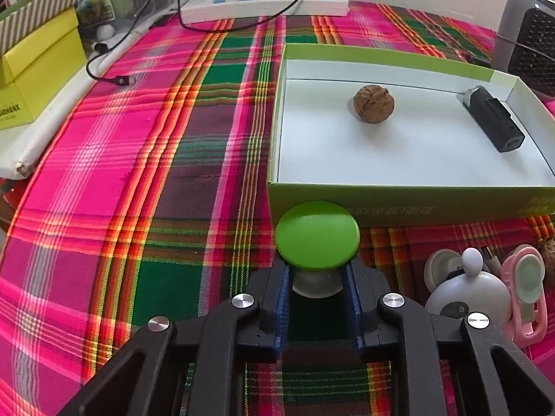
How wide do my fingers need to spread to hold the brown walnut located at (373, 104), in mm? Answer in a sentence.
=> The brown walnut located at (373, 104) is roughly 29 mm across.
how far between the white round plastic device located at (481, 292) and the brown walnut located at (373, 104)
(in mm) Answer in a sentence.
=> Measured in 3D, the distance from the white round plastic device located at (481, 292) to the brown walnut located at (373, 104) is 135 mm.
